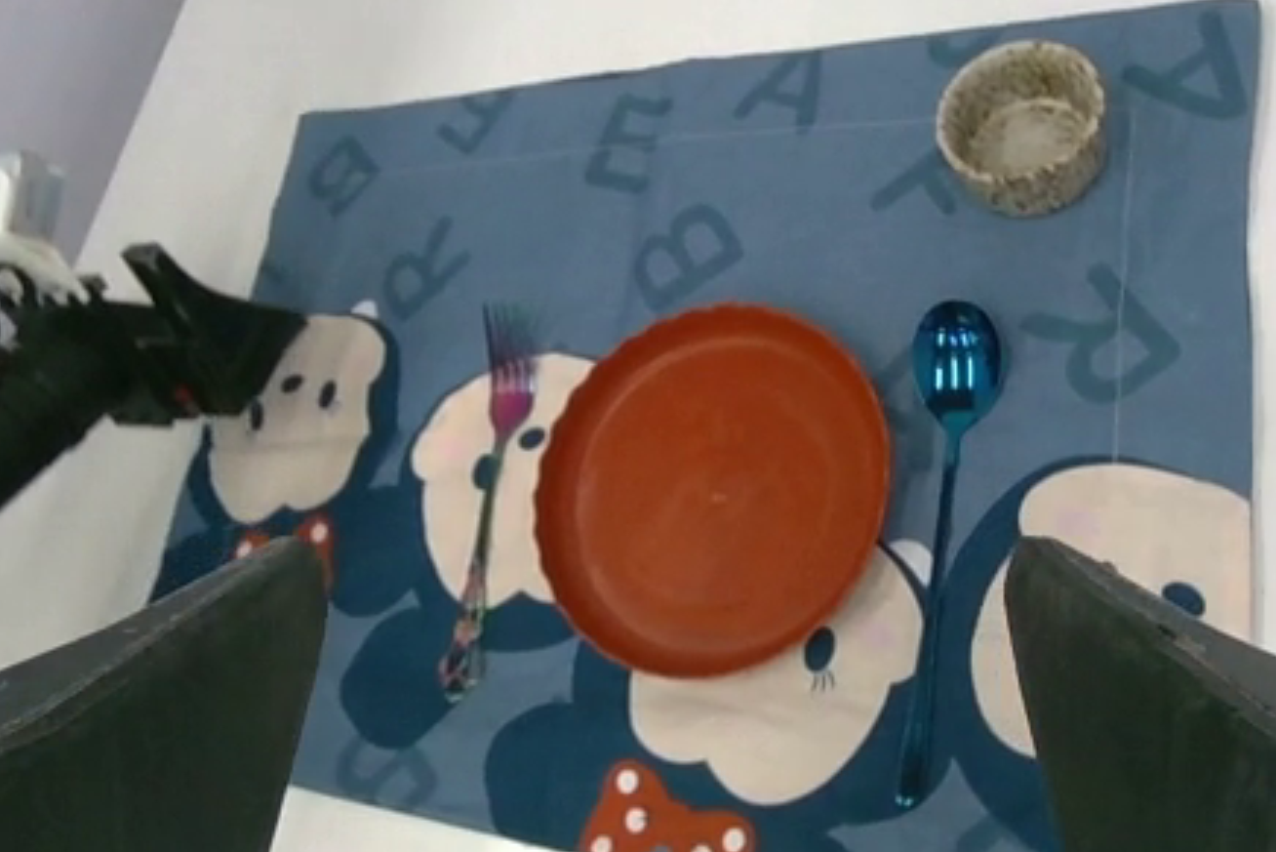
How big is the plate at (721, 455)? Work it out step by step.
Actual span ≈ 17.3 cm
Edge pixels: (712, 308), (712, 674)
Span in pixels = 674 − 308 = 366 px
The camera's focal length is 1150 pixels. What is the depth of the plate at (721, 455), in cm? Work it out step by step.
Depth = focal length × actual span ÷ span in pixels = 1150 × 17.3 ÷ 366 = 54.4 cm
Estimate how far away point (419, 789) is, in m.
0.543
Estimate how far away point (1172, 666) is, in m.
0.102
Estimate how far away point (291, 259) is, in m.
0.726
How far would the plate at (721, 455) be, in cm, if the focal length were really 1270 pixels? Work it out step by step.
Depth = focal length × actual span ÷ span in pixels = 1270 × 17.3 ÷ 366 = 60.0 cm
